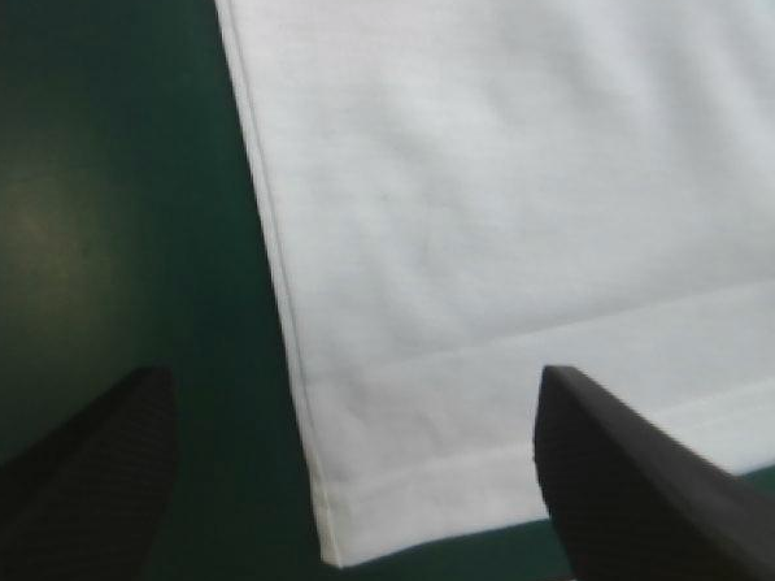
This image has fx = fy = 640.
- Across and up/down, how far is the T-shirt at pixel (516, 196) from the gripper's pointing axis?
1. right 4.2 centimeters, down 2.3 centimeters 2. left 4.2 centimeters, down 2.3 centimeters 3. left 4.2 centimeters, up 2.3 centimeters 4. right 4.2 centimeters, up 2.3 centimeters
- 4
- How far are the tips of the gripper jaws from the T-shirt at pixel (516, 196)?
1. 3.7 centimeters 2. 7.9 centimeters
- 2
